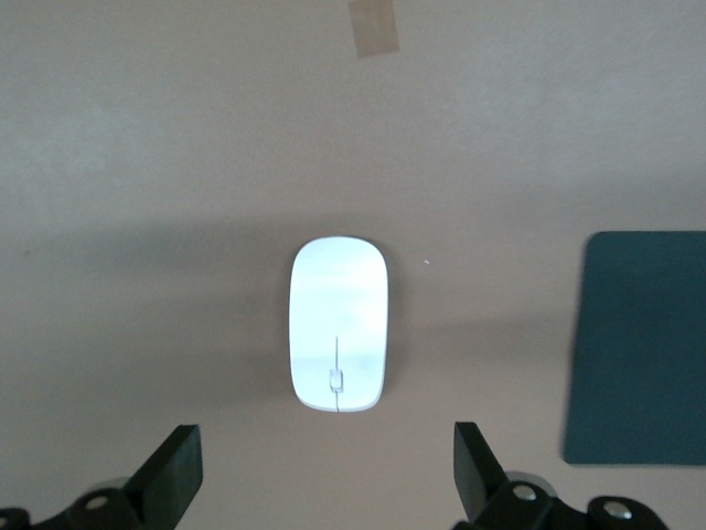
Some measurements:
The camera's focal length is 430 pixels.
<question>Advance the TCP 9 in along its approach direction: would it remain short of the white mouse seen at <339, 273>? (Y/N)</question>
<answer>N.</answer>
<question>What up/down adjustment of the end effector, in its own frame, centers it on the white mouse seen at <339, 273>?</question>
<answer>Up: 2.1 in.</answer>
